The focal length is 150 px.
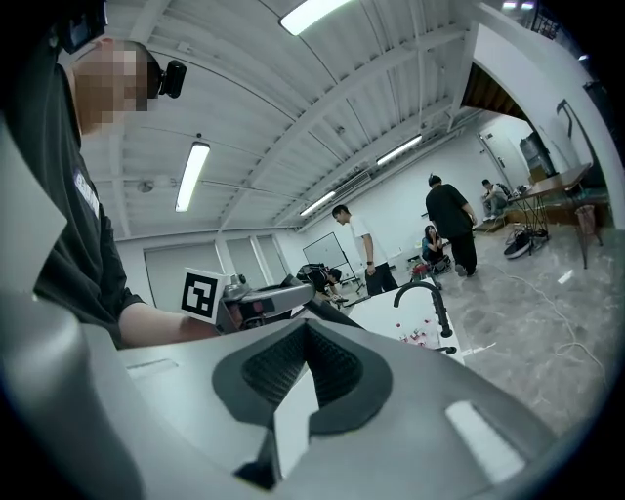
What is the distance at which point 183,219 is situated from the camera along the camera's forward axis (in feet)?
7.97

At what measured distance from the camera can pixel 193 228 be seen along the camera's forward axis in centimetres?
269.4

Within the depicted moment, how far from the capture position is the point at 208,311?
0.16 metres

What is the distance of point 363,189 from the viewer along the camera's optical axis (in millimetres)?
4162

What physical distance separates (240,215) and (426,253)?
4.31 meters

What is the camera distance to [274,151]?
194.3 centimetres

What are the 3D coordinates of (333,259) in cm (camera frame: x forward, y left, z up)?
(419.3, -66.1, -37.8)

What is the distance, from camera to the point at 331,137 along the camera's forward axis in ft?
7.29

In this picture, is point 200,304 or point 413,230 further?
point 413,230

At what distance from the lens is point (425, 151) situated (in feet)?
10.02

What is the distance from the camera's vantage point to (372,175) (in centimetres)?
412.7

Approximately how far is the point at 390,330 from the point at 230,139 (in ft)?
9.12

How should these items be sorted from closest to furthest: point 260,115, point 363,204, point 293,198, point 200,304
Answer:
point 200,304, point 260,115, point 293,198, point 363,204

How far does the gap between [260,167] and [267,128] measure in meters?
0.66

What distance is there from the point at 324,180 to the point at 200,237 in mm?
3265

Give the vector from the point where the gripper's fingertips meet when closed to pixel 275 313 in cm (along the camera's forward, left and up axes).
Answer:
(7.9, 4.0, -3.9)

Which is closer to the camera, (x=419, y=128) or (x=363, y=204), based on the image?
(x=419, y=128)

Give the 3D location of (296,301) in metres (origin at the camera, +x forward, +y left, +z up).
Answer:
(0.196, 0.020, -0.076)

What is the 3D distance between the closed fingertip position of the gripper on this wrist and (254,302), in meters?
0.10

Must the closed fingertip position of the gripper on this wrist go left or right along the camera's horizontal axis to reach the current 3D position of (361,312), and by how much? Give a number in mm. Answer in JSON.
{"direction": "right", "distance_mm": 504}

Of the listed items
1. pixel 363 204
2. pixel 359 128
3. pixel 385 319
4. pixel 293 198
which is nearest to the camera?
pixel 385 319

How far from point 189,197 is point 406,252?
5035 mm

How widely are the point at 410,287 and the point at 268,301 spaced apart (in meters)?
0.60

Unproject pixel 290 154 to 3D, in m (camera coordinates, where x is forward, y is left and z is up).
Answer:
(2.296, 0.345, 1.578)

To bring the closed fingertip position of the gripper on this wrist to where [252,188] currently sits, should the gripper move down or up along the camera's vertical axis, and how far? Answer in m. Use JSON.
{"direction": "up", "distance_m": 1.078}

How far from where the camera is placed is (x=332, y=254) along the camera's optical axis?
4.19 metres

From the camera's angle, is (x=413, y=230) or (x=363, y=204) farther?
(x=363, y=204)
